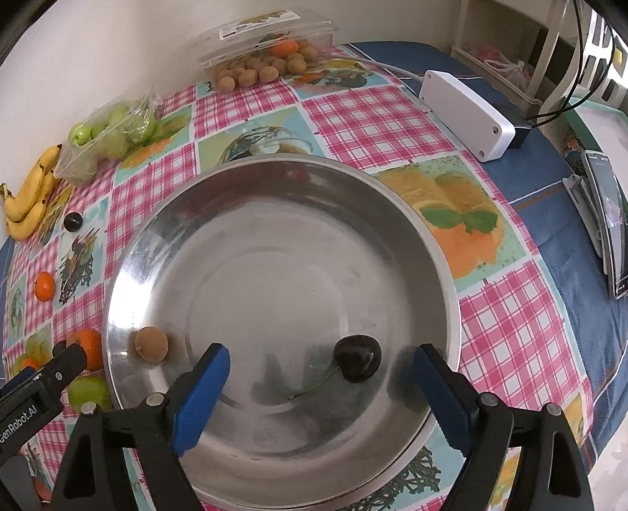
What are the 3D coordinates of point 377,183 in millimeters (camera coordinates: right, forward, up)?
(41, 160, 48)

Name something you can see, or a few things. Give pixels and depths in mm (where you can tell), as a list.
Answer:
- white box [467, 115]: 193 mm
- brown longan [152, 344]: 141 mm
- dark cherry [358, 358]: 130 mm
- blue cloth [572, 224]
- phone [614, 224]
- metal plate [279, 190]: 189 mm

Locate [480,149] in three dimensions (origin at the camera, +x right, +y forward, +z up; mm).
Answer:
(162, 198, 108)

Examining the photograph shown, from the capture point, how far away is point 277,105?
256 millimetres

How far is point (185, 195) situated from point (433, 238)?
0.577 ft

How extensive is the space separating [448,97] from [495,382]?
0.868 ft

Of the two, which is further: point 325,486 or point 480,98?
point 480,98

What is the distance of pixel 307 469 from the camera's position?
0.113 metres

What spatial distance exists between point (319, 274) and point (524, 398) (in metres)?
0.181

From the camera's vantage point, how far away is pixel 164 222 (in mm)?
174

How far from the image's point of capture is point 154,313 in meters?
0.168

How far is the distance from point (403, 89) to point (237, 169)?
0.234 metres

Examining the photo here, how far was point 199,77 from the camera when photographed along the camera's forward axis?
1.072ft

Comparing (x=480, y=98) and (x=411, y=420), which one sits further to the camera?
(x=480, y=98)

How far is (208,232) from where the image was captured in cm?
19.1

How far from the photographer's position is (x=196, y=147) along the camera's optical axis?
242 millimetres

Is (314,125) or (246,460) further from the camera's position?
(314,125)

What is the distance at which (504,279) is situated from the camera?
15.5 cm
